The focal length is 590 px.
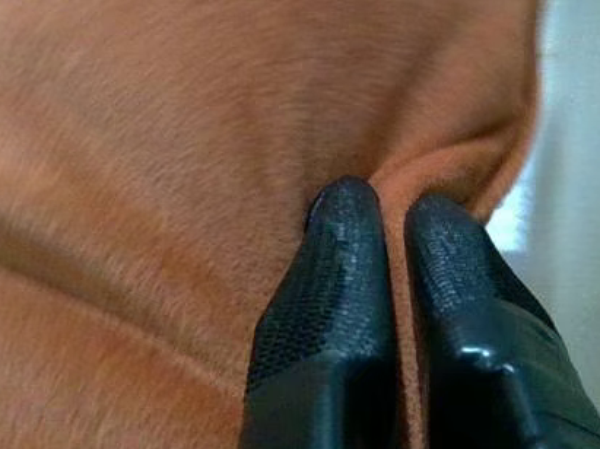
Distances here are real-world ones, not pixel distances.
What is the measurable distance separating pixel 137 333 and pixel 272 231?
26 mm

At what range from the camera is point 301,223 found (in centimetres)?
9.2

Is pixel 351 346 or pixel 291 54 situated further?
pixel 291 54

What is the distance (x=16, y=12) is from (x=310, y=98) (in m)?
0.050

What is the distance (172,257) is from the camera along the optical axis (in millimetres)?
94

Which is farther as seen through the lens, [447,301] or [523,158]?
[523,158]

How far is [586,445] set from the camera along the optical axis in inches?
2.44

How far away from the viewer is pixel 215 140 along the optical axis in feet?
0.311

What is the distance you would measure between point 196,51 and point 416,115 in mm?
39

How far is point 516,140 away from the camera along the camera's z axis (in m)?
0.115

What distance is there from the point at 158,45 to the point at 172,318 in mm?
43

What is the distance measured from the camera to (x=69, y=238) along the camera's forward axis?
0.312ft

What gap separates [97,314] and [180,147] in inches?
1.13

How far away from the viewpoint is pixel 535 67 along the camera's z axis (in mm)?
123

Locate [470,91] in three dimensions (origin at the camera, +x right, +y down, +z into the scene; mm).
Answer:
(32, -25, 107)

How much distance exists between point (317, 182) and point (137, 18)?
39 millimetres

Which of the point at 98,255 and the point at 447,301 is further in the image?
the point at 98,255

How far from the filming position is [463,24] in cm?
10.8

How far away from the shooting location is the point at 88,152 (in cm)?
9.7

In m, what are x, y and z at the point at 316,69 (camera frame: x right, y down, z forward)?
(0.003, -0.026, 0.098)

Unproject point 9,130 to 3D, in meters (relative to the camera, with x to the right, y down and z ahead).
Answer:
(-0.047, -0.016, 0.100)
